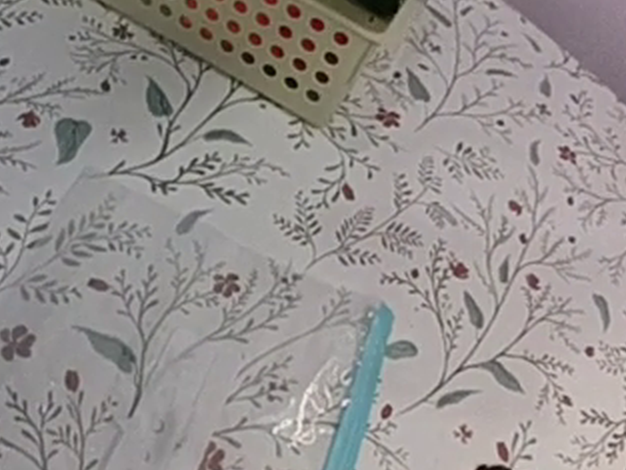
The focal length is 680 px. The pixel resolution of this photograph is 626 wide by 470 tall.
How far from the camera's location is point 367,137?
429 millimetres

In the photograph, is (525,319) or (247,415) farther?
(525,319)

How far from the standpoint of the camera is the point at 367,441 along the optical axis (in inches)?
12.31

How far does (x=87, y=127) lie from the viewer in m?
0.35

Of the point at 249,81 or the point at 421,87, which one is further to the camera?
the point at 421,87

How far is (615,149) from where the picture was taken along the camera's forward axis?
0.54 meters

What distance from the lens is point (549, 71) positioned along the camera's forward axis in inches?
22.51

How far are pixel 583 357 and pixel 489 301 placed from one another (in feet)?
0.24

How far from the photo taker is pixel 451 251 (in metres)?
0.40

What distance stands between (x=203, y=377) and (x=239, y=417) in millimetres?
24

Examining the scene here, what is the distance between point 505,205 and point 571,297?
0.245ft

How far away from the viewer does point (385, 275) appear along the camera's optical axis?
1.221 feet

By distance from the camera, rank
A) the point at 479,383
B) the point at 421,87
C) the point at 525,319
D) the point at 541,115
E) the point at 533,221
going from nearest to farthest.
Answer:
1. the point at 479,383
2. the point at 525,319
3. the point at 533,221
4. the point at 421,87
5. the point at 541,115

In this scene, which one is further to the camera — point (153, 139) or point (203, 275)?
point (153, 139)

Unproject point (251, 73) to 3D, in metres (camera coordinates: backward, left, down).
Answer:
(-0.400, 0.036, -0.097)

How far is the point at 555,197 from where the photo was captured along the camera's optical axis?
47.2 centimetres

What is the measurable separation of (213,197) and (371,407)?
0.444 ft

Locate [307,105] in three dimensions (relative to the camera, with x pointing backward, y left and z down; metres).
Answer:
(-0.400, 0.003, -0.077)

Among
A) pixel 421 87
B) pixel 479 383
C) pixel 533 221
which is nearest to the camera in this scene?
pixel 479 383

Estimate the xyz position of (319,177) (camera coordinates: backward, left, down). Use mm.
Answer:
(-394, -3, -33)

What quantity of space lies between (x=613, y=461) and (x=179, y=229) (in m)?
0.28

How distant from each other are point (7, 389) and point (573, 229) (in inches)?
14.69

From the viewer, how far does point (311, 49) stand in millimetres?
370
